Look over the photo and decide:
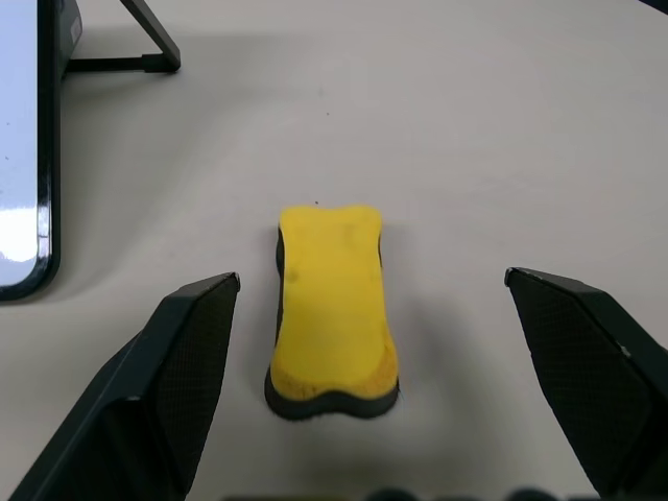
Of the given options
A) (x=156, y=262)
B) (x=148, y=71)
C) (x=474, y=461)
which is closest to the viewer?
(x=474, y=461)

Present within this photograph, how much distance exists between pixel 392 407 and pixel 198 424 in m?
0.060

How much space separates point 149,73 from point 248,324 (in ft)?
0.470

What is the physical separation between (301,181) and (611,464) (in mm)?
134

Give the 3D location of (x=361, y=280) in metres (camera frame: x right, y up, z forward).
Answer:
(0.010, -0.009, 0.124)

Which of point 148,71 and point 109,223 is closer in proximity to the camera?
point 109,223

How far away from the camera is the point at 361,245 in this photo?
0.132 m

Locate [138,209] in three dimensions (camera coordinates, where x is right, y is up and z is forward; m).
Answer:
(-0.071, 0.015, 0.153)

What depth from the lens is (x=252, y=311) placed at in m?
0.135

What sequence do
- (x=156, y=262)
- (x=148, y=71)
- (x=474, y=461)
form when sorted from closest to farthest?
(x=474, y=461), (x=156, y=262), (x=148, y=71)

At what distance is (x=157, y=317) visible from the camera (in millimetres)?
72

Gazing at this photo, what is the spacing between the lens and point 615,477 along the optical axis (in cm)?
6.7

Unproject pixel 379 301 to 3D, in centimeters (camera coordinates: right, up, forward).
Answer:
(1.5, -1.5, 12.0)

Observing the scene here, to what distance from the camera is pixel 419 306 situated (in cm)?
13.7

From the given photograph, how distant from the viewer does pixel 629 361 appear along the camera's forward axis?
63 millimetres

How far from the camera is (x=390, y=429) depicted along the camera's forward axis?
11.4 cm

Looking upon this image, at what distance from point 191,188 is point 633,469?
0.500 feet

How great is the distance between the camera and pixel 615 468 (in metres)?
0.067

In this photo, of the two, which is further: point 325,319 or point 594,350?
point 325,319

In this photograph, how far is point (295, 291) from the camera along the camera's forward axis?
12.1 cm

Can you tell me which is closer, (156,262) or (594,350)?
(594,350)

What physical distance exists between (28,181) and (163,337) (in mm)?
101

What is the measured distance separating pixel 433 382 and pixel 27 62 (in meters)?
0.171
